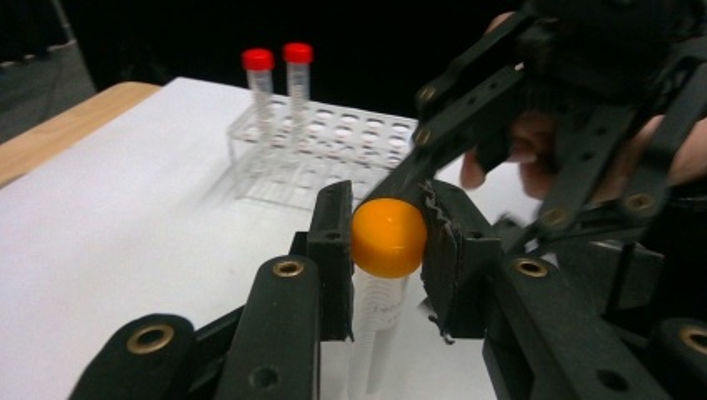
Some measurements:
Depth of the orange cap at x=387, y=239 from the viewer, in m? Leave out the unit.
0.083
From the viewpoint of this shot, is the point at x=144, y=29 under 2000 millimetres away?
Yes
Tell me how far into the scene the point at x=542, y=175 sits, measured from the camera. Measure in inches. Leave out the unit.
7.1
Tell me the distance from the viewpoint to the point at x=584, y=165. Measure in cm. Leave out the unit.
11.7
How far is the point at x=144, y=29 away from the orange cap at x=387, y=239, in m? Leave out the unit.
1.456
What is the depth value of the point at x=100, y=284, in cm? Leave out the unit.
26.1
